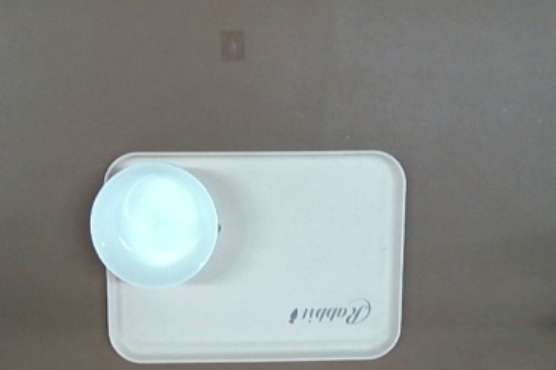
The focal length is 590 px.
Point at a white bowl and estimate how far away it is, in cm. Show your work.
Pixel: (154, 224)
Edge pixels: (91, 225), (218, 225)
Apparent span = 218 − 91 = 127 px
True span ≈ 12.0 cm
Depth = focal length × true span ÷ apparent span = 590 × 12.0 ÷ 127 = 55.7 cm
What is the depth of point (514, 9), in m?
0.584
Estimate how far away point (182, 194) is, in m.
0.577
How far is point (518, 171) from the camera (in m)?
0.604
